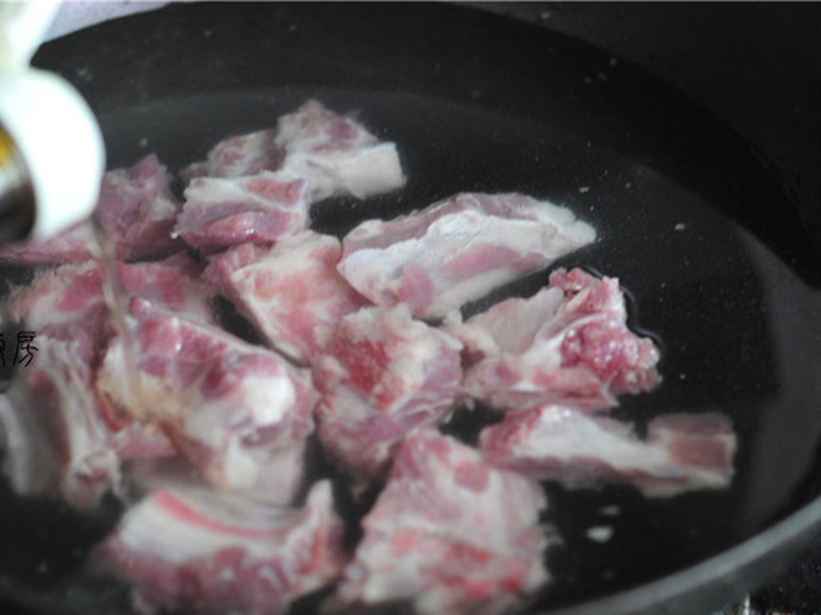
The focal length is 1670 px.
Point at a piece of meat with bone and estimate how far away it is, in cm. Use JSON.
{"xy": [456, 250], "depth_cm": 43.2}
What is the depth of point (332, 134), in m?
0.469
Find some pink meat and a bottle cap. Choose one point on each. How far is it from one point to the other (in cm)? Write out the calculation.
Pink meat: pixel (614, 450), depth ≈ 39.1 cm
Bottle cap: pixel (48, 141), depth ≈ 31.3 cm
Difference across the image ≈ 13.5 cm
Depth difference = 39.1 - 31.3 = 7.8 cm
Distance = √(difference across the image² + depth difference²) = √(13.5² + 7.8²) = 15.6 cm
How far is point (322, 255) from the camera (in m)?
0.431
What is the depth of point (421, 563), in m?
0.365
